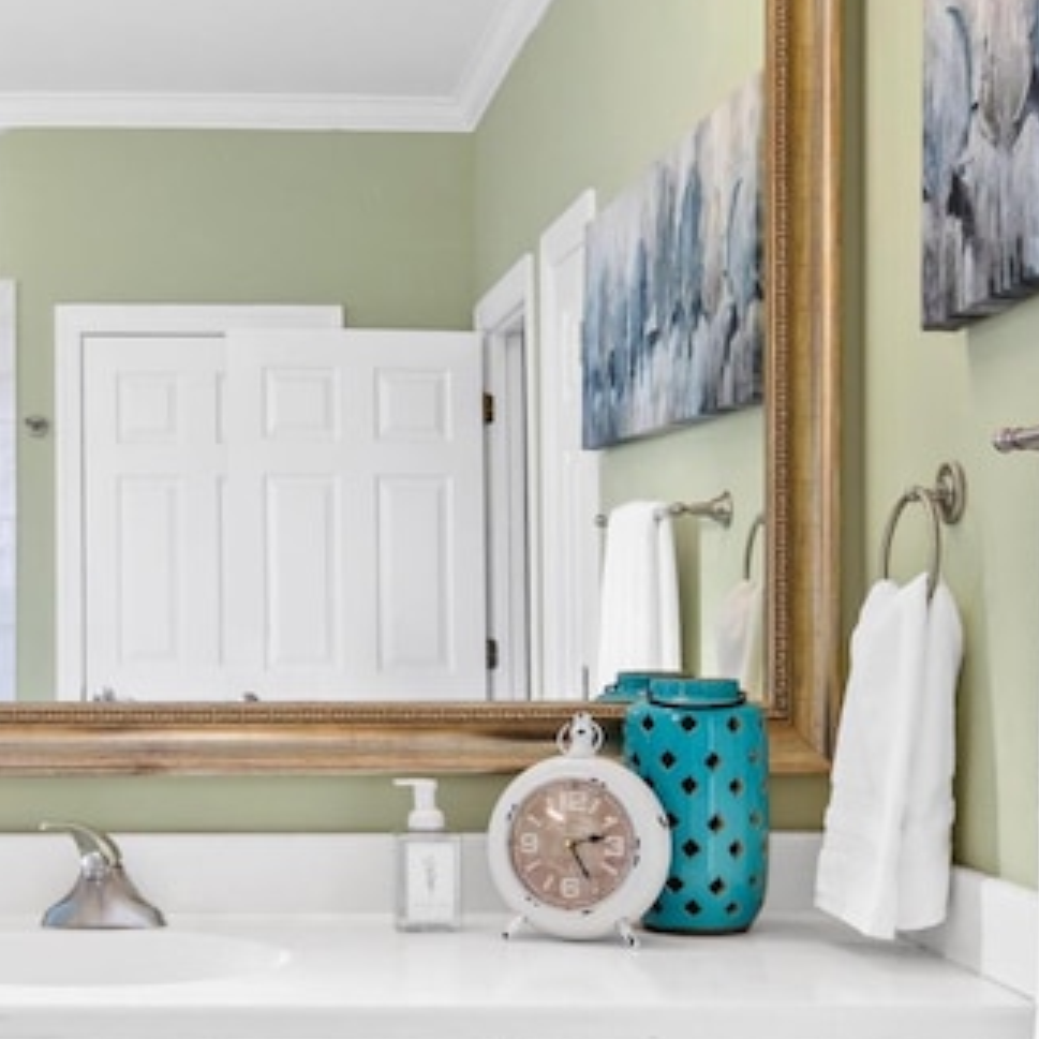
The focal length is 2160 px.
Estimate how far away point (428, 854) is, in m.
2.326
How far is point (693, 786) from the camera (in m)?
2.299
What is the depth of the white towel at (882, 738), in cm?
211.5
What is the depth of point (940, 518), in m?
2.191
